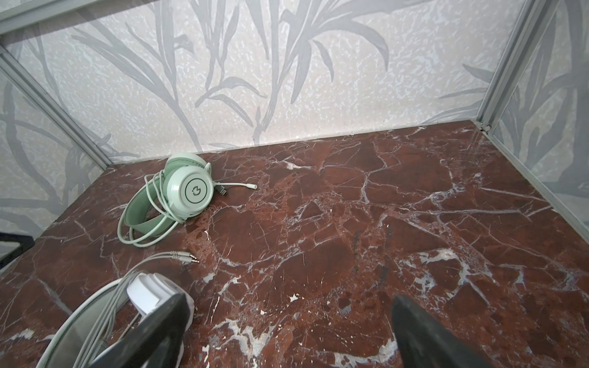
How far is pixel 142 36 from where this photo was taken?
497 millimetres

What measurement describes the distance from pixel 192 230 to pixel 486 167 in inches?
23.73

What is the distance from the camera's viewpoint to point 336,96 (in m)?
0.54

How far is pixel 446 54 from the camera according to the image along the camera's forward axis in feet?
1.49

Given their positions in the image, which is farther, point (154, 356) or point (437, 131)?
point (437, 131)

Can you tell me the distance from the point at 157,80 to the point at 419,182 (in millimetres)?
686

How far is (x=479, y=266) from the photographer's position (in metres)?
0.29

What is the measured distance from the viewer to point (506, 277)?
276 mm

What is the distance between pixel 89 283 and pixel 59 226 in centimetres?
27.6

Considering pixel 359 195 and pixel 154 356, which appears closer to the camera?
pixel 154 356

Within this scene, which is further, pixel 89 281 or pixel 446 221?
pixel 89 281

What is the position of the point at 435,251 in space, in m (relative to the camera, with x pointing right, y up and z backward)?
(0.229, -0.094, -0.318)

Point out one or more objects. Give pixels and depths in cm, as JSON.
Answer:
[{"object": "jack plugs", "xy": [188, 256], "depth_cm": 40.4}, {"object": "mint-green headphones", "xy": [178, 197], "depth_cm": 41.5}, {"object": "white headphones", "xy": [143, 293], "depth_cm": 26.4}]

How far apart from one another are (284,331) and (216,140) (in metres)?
0.55

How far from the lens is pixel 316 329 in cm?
28.2

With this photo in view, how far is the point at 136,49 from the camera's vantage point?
51.8cm

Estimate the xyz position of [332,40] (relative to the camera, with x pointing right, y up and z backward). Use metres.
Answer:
(0.103, 0.304, -0.463)

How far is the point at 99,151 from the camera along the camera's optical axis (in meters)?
0.75
